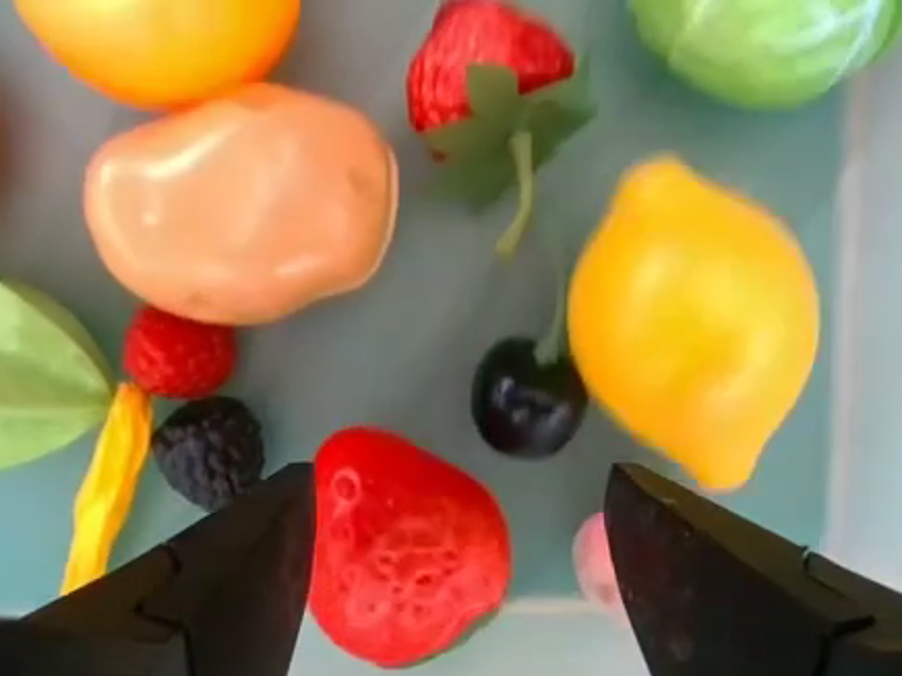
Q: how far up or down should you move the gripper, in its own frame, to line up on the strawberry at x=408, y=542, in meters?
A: Around 0.013 metres down, I think.
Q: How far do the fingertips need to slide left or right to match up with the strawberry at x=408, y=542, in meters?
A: Best guess: 0.010 metres left.
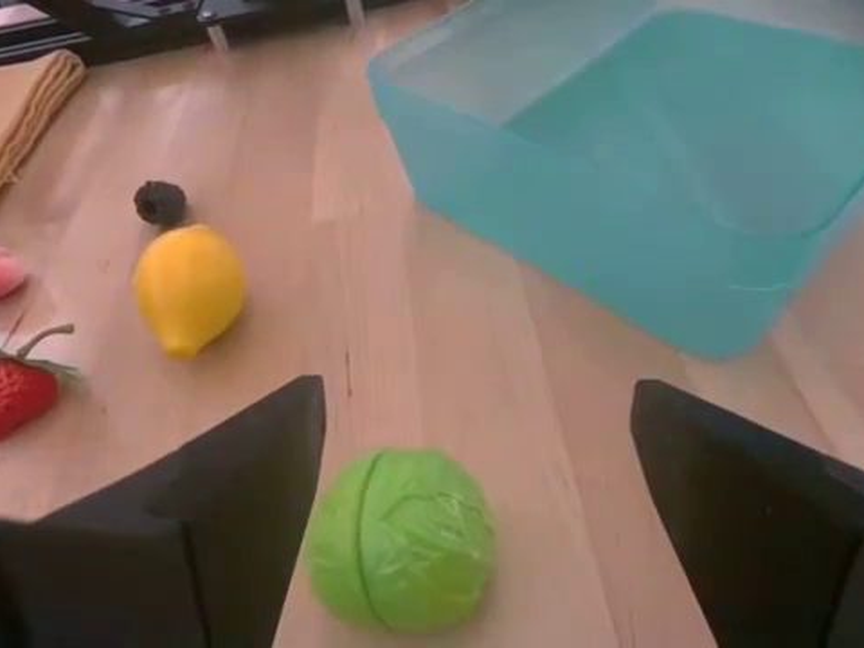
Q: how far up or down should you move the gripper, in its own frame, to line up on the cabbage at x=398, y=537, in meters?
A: Around 0.048 metres down, I think.
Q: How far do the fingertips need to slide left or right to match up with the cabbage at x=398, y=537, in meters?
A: Best guess: 0.017 metres left.
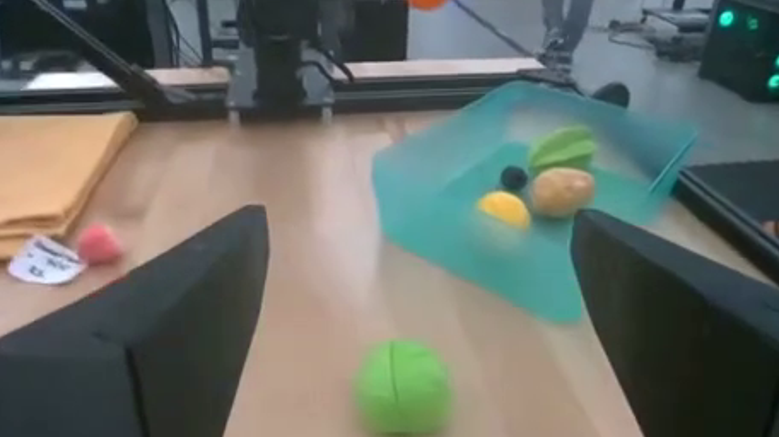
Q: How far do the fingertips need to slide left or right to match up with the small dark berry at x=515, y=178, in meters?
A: Best guess: 0.117 metres right.
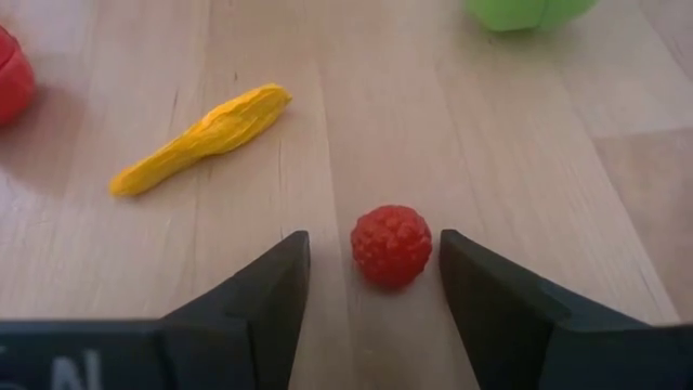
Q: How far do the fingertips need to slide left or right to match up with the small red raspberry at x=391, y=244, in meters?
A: Best guess: 0.002 metres right.
